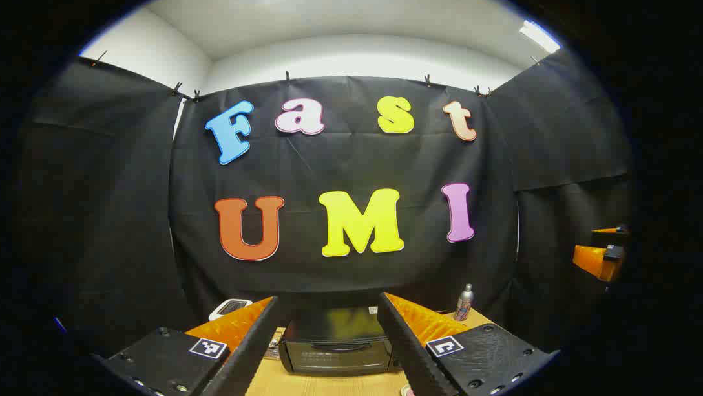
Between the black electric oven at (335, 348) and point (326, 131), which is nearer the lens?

The black electric oven at (335, 348), I think.

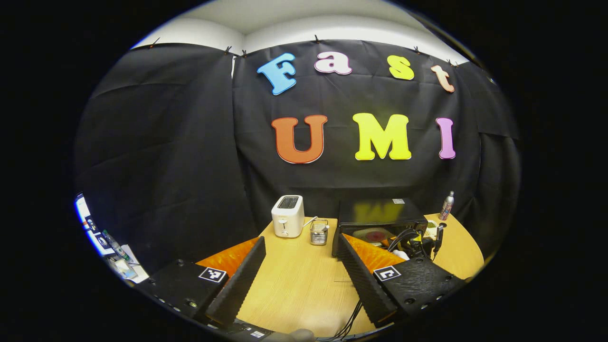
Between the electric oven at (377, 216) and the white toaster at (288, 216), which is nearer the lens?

The electric oven, I think.

